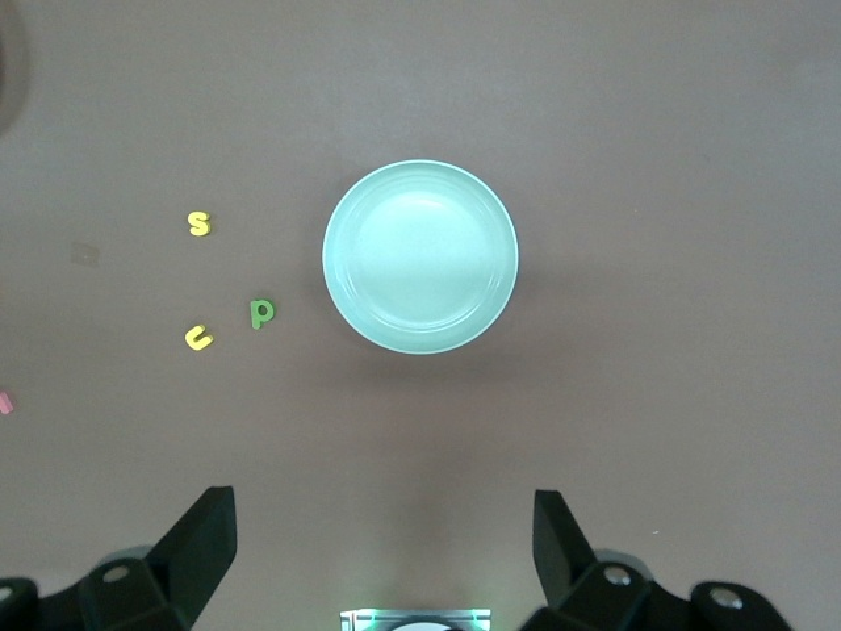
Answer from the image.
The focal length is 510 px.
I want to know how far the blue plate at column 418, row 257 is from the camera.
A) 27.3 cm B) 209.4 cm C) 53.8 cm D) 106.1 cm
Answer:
C) 53.8 cm
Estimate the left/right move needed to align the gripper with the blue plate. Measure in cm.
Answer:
0.9 cm right
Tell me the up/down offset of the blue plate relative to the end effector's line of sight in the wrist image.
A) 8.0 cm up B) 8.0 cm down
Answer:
A) 8.0 cm up
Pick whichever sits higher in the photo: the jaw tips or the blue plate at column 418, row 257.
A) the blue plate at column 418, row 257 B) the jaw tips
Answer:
A) the blue plate at column 418, row 257
